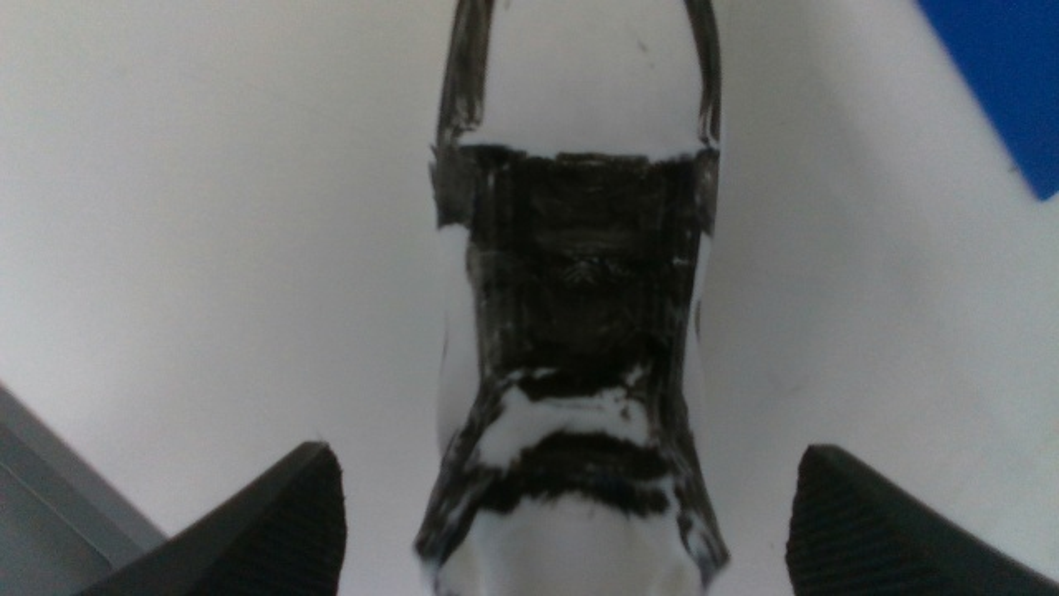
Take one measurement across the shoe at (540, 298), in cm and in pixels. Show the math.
Real span ≈ 3.9 cm
Edges: (444, 298), (699, 298)
Span in pixels = 699 − 444 = 255 px
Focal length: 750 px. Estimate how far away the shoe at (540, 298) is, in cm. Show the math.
Depth = focal length × real span ÷ span in pixels = 750 × 3.9 ÷ 255 = 11.5 cm
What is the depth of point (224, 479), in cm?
16.7
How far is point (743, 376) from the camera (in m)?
0.16
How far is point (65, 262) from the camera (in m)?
0.16
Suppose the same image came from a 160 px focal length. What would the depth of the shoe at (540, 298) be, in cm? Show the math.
Depth = focal length × real span ÷ span in pixels = 160 × 3.9 ÷ 255 = 2.4 cm
